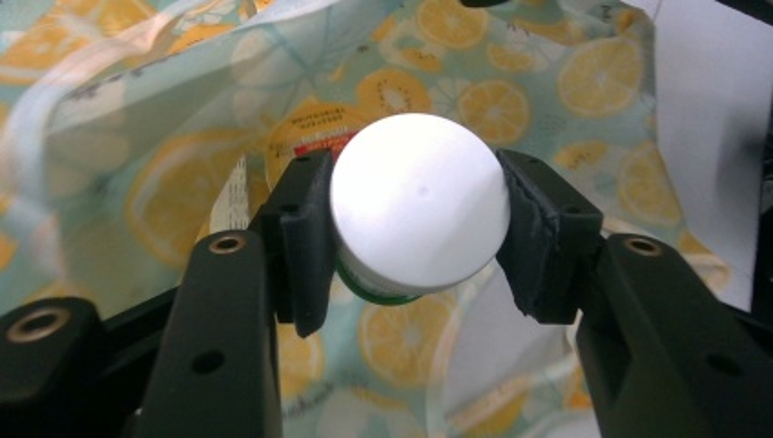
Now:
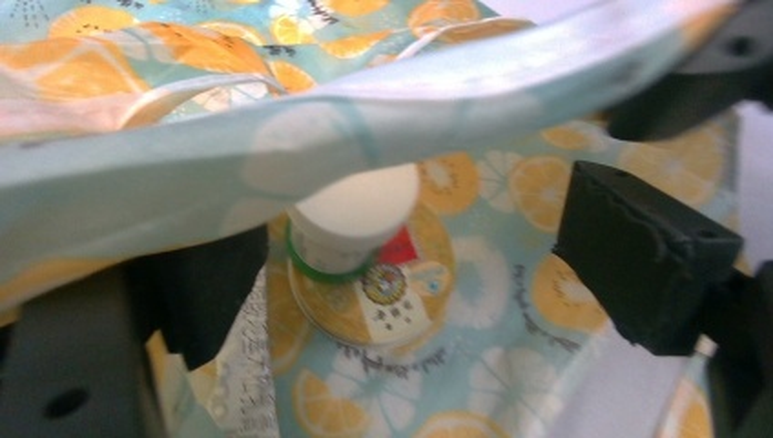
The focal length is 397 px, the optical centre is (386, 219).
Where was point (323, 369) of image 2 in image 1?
hidden
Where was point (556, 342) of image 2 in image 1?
hidden
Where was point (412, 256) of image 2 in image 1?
hidden
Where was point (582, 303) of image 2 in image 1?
hidden
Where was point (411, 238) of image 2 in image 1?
hidden
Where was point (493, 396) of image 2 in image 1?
hidden
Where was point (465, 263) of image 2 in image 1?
hidden
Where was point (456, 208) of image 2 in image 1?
hidden
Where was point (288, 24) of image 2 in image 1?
out of view
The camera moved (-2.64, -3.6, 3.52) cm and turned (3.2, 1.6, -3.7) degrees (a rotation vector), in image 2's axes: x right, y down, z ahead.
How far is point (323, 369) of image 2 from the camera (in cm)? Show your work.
Same point in image 1: hidden, so can't triangulate
Depth by eye ≈ 16.5 cm
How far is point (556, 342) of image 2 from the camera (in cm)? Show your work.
Same point in image 1: hidden, so can't triangulate
Depth by eye ≈ 18.7 cm
